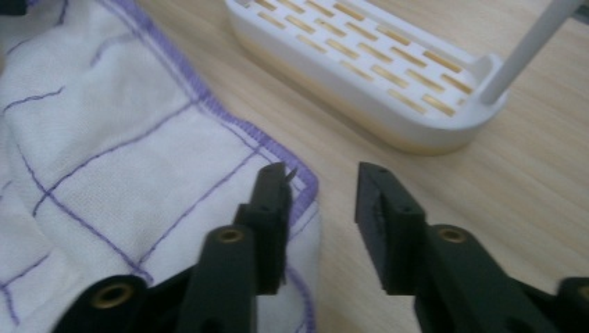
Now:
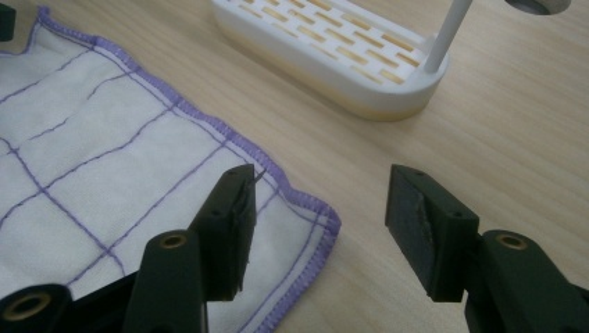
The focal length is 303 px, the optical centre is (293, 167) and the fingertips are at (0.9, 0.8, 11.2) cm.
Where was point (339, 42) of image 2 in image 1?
[374, 59]
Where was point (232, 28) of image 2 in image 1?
[251, 39]
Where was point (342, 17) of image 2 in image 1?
[377, 29]
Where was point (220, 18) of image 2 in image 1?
[237, 28]
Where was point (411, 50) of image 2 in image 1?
[459, 71]
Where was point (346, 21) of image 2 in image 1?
[382, 34]
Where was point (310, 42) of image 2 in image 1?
[341, 59]
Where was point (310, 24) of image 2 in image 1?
[340, 36]
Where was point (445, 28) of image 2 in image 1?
[515, 56]
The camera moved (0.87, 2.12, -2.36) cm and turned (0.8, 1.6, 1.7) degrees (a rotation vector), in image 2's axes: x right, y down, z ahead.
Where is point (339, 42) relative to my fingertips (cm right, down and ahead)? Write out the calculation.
Match in image 1: (374, 59)
Lens distortion: small
Without the rotation = (374, 59) rotated by (-0.8, -1.6, -1.7) degrees = (361, 62)
Disparity in x = 361 - 339 = 22 px
Pixels from centre = 361 - 293 = 68 px
Depth = (focal length · move right - pixels from centre · move ahead) / disparity = (303 · 0.87 - 68 · (-2.36)) / 22 = (263.61 - (-160.48)) / 22 = 424.09 / 22 = 19.3 cm
Right of the camera ≈ 3.0 cm
Down from the camera ≈ -8.1 cm
From the fingertips = (right, down, depth) - fingertips = (3.0, -8.1, 19.3) - (0.9, 0.8, 11.2) = (2.1, -8.9, 8.1) cm
Between the fingers? no
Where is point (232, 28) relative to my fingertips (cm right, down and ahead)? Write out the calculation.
Match in image 1: (251, 39)
Lens distortion: small
Without the rotation = (251, 39) rotated by (-0.8, -1.6, -1.7) degrees = (239, 45)
Disparity in y = 45 - 28 = 17 px
Pixels from centre = 45 - 167 = -122 px
Depth = (focal length · move down - pixels from centre · move ahead) / disparity = (303 · 2.12 - (-122) · (-2.36)) / 17 = (642.36 - 287.92) / 17 = 354.44 / 17 = 20.8 cm
Right of the camera ≈ -4.2 cm
Down from the camera ≈ -9.7 cm
From the fingertips = (right, down, depth) - fingertips = (-4.2, -9.7, 20.8) - (0.9, 0.8, 11.2) = (-5.1, -10.5, 9.6) cm
Between the fingers? no
